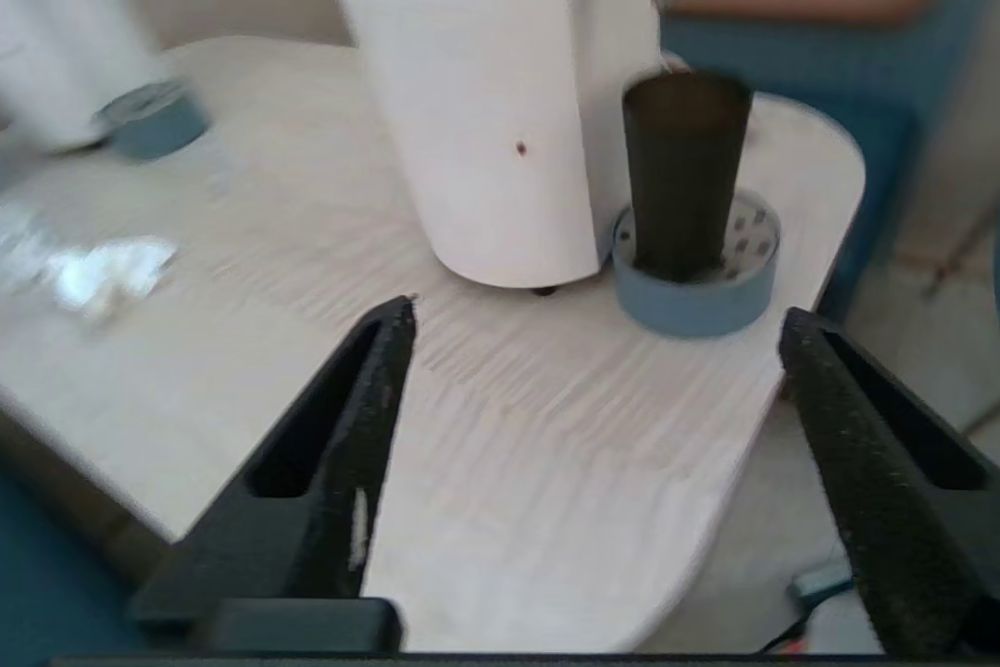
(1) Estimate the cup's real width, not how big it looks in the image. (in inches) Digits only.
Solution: 2.7
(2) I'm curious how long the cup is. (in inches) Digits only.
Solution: 5.5
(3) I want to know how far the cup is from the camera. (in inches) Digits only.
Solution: 15.3
